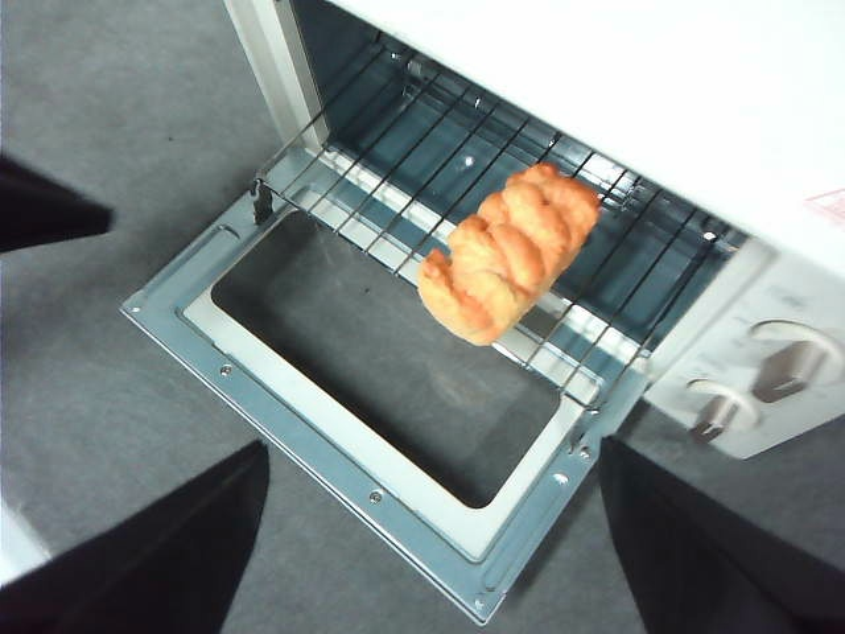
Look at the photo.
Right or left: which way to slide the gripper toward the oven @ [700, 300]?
right
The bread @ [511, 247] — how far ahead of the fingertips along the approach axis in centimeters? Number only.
18.7
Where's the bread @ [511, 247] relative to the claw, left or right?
right
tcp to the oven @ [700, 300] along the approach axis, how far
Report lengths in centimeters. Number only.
13.7
